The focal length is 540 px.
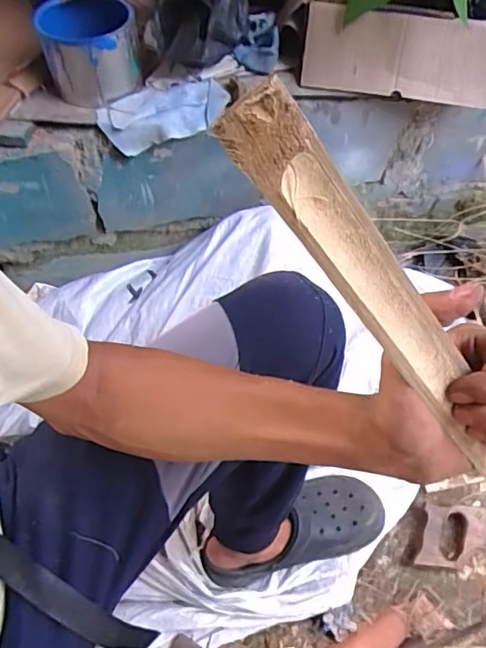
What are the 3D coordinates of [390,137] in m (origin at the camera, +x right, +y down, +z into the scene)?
(0.280, -0.353, 0.998)

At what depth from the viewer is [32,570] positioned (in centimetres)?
44.9

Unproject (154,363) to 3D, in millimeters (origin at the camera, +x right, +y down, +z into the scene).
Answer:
(-68, 30, 415)

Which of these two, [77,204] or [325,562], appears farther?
[77,204]

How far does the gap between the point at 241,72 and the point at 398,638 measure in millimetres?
879

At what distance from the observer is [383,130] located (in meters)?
0.988

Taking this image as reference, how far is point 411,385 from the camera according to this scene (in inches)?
11.03

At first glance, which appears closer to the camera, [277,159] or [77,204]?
[277,159]

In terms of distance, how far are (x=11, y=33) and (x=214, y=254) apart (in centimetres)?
60.2

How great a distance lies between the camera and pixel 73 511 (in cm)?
47.5

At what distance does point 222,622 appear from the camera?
79.5cm

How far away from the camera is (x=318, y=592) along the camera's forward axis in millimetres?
800

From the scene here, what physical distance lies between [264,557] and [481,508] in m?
0.372

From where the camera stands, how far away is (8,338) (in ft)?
1.150

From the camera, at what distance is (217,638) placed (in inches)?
31.48

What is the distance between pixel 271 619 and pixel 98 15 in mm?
979

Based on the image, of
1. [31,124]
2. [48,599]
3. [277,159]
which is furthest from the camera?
[31,124]

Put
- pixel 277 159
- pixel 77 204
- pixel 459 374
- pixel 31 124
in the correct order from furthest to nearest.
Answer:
1. pixel 77 204
2. pixel 31 124
3. pixel 459 374
4. pixel 277 159

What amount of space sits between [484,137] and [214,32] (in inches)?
21.75

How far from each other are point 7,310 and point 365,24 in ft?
2.606

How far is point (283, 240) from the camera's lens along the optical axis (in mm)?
981

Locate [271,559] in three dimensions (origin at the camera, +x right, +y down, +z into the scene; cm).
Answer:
(4.1, 33.2, 76.4)

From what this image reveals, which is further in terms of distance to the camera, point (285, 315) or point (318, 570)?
point (318, 570)
